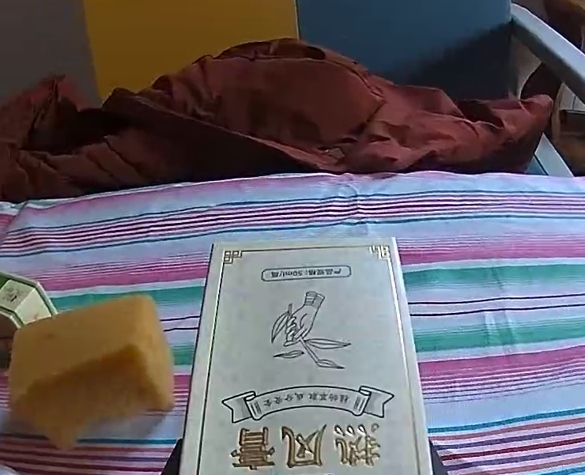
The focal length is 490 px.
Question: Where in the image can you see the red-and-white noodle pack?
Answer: The camera can't see the red-and-white noodle pack from here.

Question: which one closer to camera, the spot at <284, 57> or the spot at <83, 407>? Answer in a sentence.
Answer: The nearer one is the spot at <83, 407>.

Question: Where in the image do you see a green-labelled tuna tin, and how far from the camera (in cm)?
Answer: The camera can't see the green-labelled tuna tin from here.

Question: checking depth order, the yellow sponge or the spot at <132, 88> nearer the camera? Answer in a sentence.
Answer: The closer one is the yellow sponge.

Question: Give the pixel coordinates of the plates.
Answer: I can't spot any plates.

